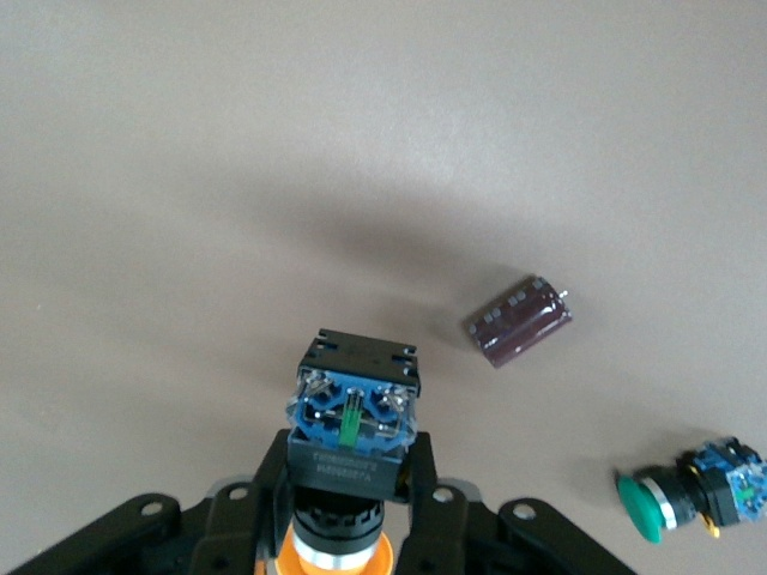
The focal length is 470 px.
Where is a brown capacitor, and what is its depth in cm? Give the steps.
Position in the image: (520, 320)
Edges: (476, 348), (558, 291)
Span in the image = sqrt((558 - 476)**2 + (348 - 291)**2) = 100 px
Actual span ~ 5.3 cm
Depth = focal length * actual span / span in the image = 470 * 5.3 / 100 = 24.9 cm
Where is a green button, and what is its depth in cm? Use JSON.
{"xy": [688, 489], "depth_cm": 27.2}
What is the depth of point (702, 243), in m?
0.26
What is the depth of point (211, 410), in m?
0.30
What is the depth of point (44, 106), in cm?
26.4
